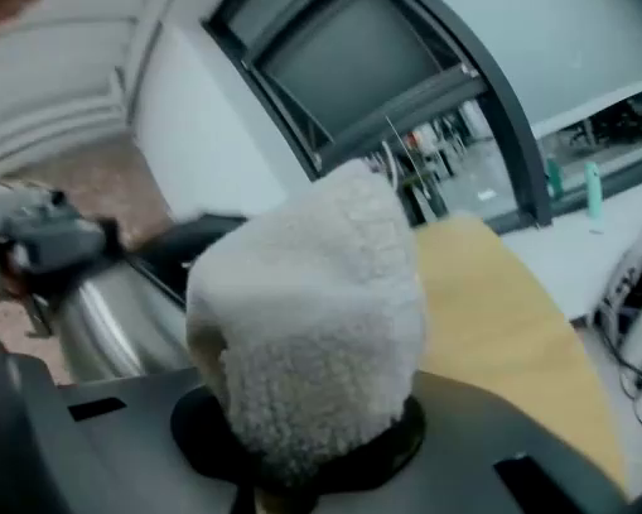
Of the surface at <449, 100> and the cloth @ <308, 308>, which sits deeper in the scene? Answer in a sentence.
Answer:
The surface at <449, 100> lies farther out.
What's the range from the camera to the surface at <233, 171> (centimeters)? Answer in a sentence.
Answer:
The camera is 81.1 cm from the surface at <233, 171>.
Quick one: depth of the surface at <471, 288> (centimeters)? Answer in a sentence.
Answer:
It's 21.4 cm away.
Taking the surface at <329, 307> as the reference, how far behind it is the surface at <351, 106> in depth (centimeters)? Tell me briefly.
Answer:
Roughly 82.9 cm.
